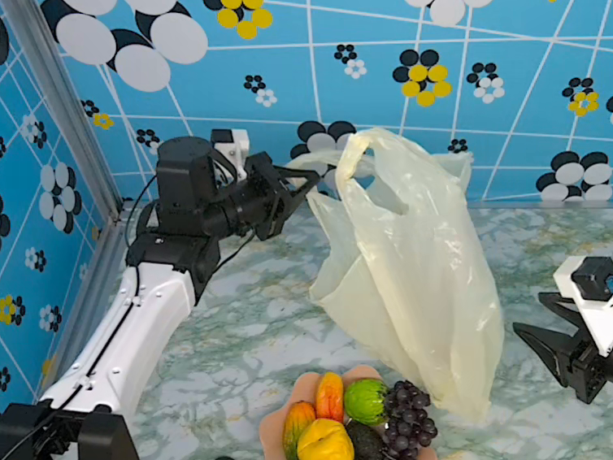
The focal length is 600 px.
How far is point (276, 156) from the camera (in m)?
1.183
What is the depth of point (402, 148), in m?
0.646
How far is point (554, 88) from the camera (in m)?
1.072
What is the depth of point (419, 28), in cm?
98.4
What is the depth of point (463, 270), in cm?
65.3
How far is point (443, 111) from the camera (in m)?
1.112
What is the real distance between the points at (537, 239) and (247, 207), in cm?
67.6
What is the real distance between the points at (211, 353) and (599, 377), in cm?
65.9
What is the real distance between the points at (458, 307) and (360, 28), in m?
0.545
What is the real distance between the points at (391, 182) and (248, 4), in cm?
49.2
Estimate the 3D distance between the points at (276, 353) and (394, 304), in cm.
34.8
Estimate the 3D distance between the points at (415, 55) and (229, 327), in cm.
56.9
